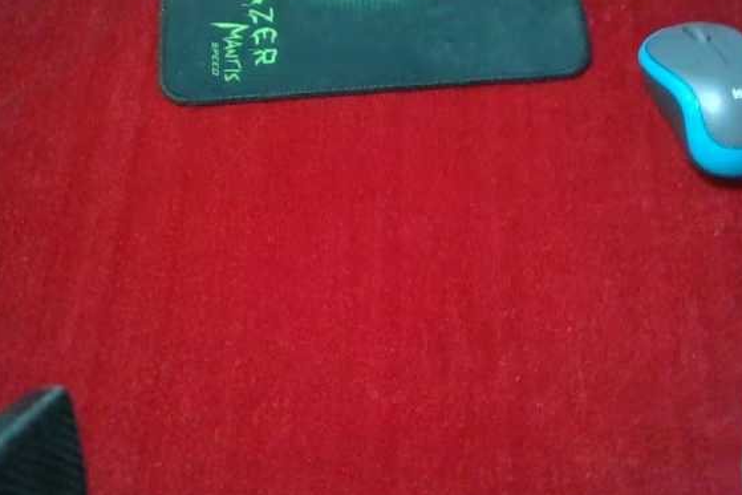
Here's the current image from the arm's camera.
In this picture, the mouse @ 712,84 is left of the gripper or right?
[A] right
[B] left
A
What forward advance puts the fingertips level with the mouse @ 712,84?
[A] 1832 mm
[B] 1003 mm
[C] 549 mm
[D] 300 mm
D
